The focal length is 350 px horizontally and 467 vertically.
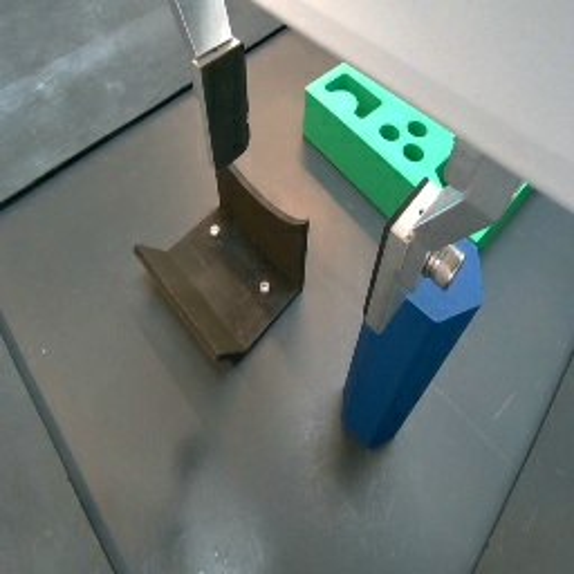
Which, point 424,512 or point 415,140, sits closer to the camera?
point 424,512

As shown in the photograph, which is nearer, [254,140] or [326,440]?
[326,440]

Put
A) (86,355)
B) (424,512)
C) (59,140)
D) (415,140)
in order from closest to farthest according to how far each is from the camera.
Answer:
(424,512) < (86,355) < (415,140) < (59,140)

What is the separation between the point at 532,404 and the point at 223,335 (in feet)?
0.880

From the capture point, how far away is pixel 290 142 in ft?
1.453

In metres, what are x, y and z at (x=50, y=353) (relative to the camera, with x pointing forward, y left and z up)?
(0.313, 0.207, -0.045)

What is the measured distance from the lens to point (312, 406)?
0.294m

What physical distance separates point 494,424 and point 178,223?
13.14 inches

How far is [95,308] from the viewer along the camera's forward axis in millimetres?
333

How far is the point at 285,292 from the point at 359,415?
0.115 meters

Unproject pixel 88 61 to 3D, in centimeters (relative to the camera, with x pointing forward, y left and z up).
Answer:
(42.5, 23.6, 20.8)

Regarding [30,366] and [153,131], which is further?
[153,131]

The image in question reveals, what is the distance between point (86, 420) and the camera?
28.7 cm

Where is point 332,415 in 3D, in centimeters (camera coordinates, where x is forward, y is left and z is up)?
(29.1, -4.4, -8.1)

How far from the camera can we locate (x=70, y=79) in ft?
1.361

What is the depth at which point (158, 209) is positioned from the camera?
39.0 cm

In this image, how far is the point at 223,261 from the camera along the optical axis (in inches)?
13.84

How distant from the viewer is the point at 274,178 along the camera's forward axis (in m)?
0.414

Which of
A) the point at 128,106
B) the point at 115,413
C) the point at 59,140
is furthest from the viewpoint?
the point at 128,106

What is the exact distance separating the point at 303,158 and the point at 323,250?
0.362 ft

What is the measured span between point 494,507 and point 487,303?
143 mm

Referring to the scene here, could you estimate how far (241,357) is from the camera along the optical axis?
12.28 inches

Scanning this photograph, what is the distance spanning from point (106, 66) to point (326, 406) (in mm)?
407
